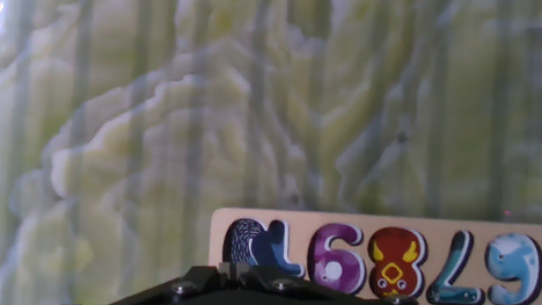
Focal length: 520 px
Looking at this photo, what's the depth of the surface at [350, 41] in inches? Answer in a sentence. I'd estimate 13.7 inches.
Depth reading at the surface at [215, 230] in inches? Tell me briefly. Estimated at 13.6 inches.
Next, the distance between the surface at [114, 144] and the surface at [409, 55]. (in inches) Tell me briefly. Estimated: 8.1 inches.
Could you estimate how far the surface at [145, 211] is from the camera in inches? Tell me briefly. About 13.8 inches from the camera.
